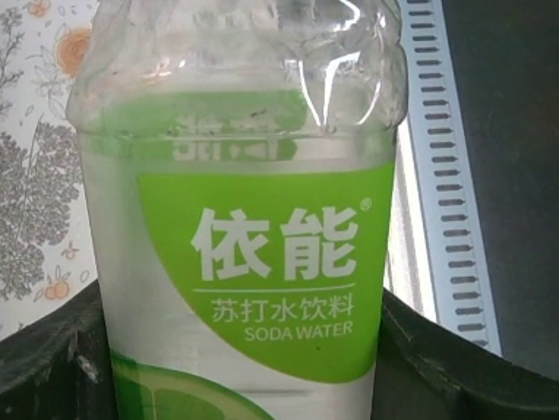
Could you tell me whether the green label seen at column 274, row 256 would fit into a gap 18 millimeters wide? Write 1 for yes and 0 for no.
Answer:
0
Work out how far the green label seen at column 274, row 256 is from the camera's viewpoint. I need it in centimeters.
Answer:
8.9 centimeters from the camera.
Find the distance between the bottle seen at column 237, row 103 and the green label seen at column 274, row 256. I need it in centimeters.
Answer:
About 2.4 centimeters.
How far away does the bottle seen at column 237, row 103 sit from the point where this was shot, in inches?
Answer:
3.2 inches.
